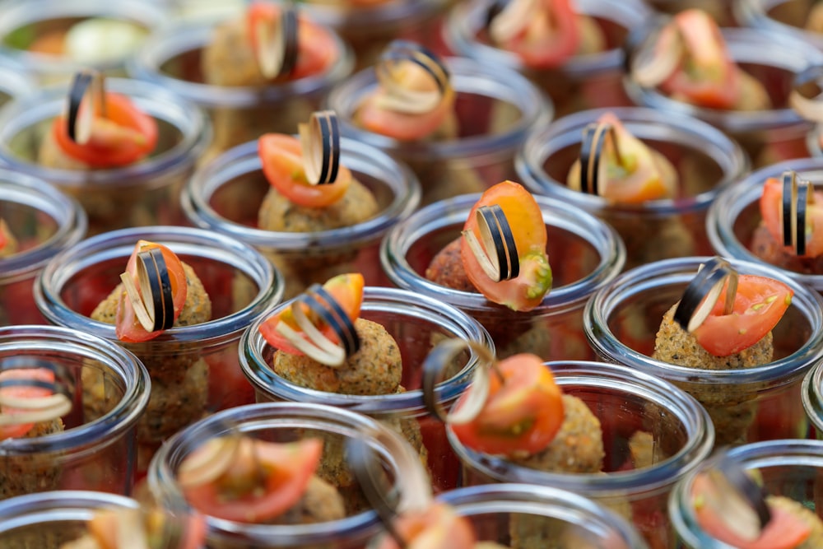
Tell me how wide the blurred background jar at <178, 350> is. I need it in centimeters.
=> Something like 6.3 cm.
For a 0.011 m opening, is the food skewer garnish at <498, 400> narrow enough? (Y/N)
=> N
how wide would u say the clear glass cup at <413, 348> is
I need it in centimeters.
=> Probably around 5.7 cm.
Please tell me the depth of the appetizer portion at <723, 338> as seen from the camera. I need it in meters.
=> That's 0.478 m.
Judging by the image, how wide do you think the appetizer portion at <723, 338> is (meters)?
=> Just about 0.028 m.
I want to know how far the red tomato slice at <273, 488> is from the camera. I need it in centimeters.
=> About 42.8 cm.
